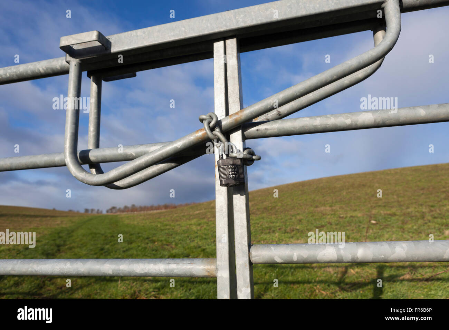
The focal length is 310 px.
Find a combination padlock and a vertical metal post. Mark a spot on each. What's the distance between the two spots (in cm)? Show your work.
Combination padlock: at (230, 169), depth ≈ 54.9 cm
Vertical metal post: at (242, 188), depth ≈ 58.1 cm
Gap across the image ≈ 4.3 cm
Depth gap = 58.1 − 54.9 = 3.2 cm
Straight-line distance = √(gap across the image² + depth gap²) = √(4.3² + 3.2²) = 5.4 cm
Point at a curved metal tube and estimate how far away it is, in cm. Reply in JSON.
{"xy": [328, 87], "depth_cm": 62.9}
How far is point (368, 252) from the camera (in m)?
0.504
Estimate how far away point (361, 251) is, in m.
0.505
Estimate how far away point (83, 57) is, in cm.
69.2
